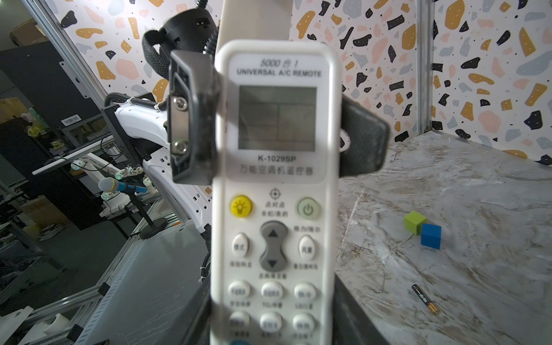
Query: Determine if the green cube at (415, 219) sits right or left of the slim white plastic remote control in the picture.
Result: right
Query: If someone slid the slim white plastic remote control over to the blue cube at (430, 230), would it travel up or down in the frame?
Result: down
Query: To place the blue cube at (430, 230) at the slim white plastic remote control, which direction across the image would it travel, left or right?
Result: left
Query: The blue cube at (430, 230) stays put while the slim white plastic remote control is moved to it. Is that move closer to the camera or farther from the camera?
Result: farther
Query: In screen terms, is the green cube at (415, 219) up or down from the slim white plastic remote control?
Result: down
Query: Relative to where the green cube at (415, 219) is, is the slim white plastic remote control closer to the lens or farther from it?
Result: closer
